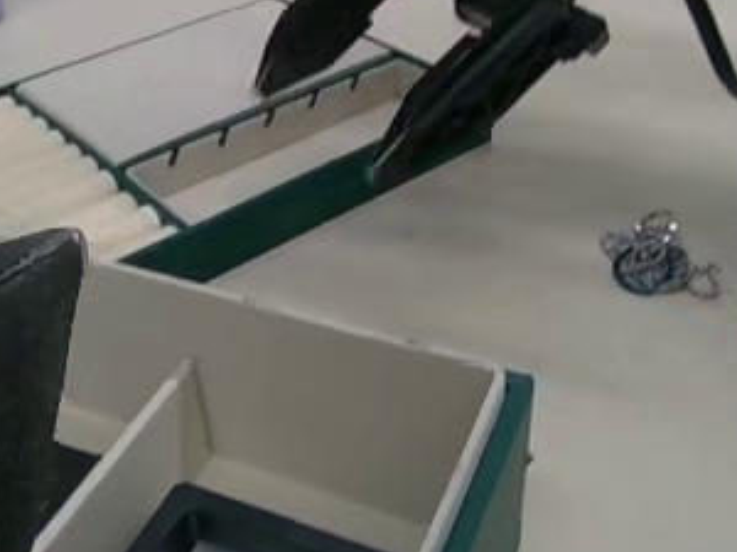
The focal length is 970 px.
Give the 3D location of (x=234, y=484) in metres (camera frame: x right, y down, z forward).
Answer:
(-0.034, 0.053, 0.255)

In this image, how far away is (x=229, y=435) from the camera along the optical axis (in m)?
0.252

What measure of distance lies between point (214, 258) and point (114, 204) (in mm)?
45

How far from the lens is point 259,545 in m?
0.227

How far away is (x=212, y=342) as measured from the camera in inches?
9.29

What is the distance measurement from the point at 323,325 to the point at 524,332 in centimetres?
10.6

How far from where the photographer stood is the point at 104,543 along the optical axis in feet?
0.729

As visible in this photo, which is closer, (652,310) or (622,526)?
(622,526)

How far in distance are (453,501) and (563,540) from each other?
7.7 cm

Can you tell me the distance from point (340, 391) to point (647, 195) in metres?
0.186

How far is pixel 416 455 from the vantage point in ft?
0.755

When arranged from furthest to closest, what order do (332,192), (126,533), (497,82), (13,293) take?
(332,192) → (497,82) → (126,533) → (13,293)

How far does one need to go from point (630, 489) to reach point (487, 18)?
0.486 ft

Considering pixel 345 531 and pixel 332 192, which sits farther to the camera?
pixel 332 192

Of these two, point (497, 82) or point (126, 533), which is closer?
point (126, 533)

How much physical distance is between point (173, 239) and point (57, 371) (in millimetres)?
228

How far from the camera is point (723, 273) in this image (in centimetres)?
32.9

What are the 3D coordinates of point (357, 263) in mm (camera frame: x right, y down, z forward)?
(-4, -5, 338)

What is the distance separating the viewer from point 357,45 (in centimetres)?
43.2

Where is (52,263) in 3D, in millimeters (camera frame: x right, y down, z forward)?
(-29, -1, 89)

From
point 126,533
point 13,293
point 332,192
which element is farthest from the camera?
point 332,192

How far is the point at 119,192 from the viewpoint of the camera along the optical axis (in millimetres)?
350

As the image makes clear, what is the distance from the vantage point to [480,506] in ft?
0.616
